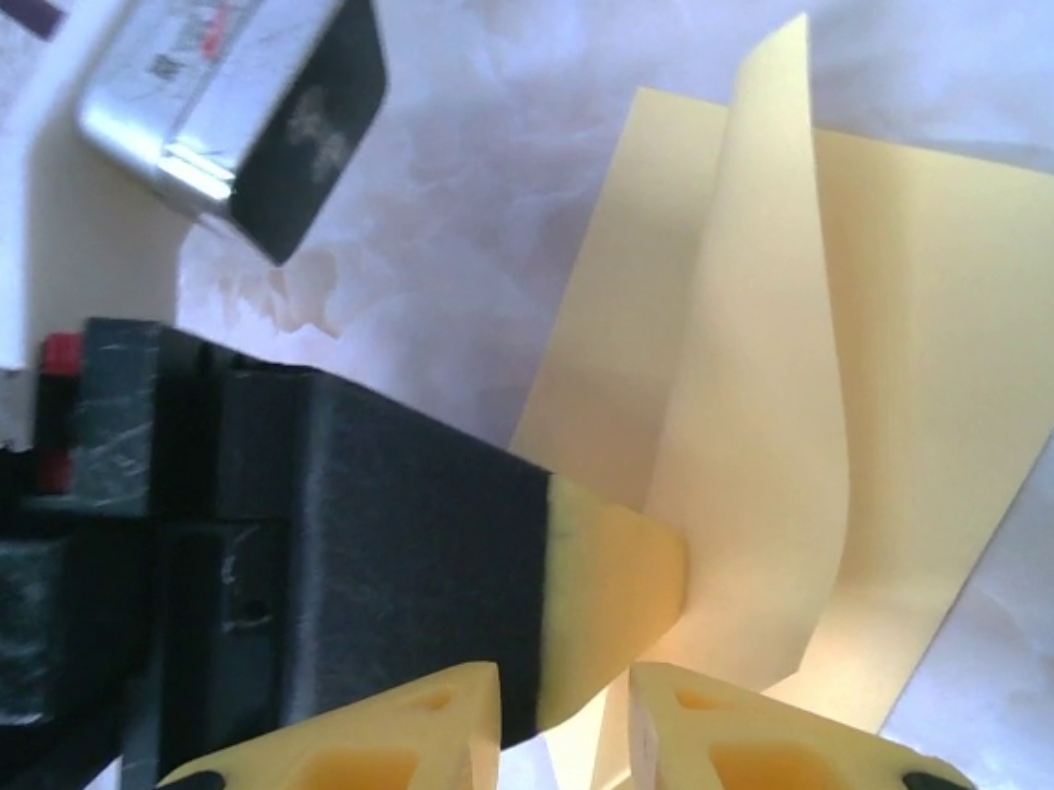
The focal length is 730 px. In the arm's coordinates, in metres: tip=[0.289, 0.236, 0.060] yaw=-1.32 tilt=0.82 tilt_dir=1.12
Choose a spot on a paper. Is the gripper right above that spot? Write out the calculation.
Paper: at (981, 277)
Spot straight below the gripper: (572, 695)
Offset right in the picture ≈ 0.041 m
Offset up in the picture ≈ 0.058 m
Picture right, in the arm's axes = (cos(yaw), sin(yaw)) = (cos(-1.32), sin(-1.32)) = (0.248, -0.969)
Picture up, in the arm's axes = (-sin(yaw), cos(yaw)) = (0.969, 0.248)
Move = offset right · picture right + offset up · picture up = 0.041 · (0.248, -0.969) + 0.058 · (0.969, 0.248) = (0.066, -0.025) m
Target = tip + move = (0.289, 0.236) + (0.066, -0.025) = (0.355, 0.211) m
Distance to move = √(0.066² + (-0.025)²) = 0.071 m
Lined up (within 0.02 m)? 0.071 ≥ 0.02, so no
